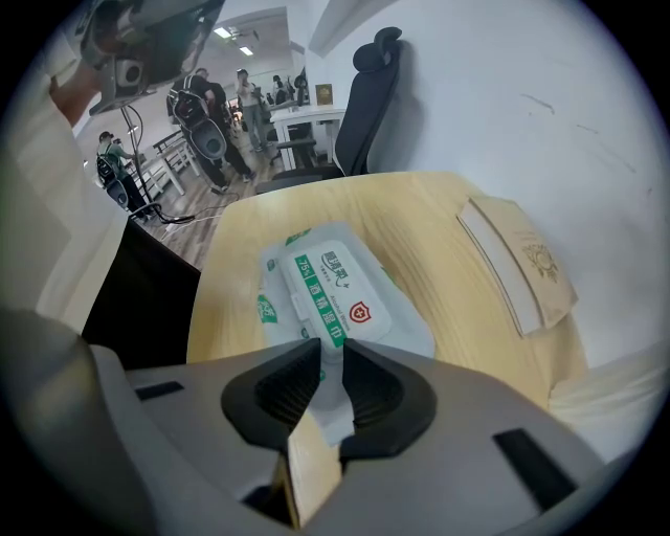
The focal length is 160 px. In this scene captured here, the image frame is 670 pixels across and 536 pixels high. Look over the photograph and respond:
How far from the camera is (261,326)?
163 millimetres

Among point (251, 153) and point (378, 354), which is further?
point (251, 153)

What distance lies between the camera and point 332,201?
10.89 inches

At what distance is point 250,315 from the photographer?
170 millimetres

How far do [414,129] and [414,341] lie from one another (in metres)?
0.68

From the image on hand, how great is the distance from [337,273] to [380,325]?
0.186ft

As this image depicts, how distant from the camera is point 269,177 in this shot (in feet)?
5.72

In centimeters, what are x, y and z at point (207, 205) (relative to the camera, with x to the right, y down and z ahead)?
(-154.0, -71.4, 155.3)

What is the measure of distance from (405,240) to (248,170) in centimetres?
218.1

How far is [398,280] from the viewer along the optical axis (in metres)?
0.18

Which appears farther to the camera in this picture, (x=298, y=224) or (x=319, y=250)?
(x=298, y=224)

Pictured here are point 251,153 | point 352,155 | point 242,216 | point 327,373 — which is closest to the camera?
point 327,373

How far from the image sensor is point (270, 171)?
184.4cm

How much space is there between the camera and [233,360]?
0.229 ft

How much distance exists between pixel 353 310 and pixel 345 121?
35.93 inches

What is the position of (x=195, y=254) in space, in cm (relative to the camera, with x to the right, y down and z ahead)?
(-124.8, -8.5, 114.6)

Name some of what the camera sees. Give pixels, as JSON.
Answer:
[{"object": "pack", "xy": [518, 262]}]

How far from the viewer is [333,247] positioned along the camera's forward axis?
6.25 inches
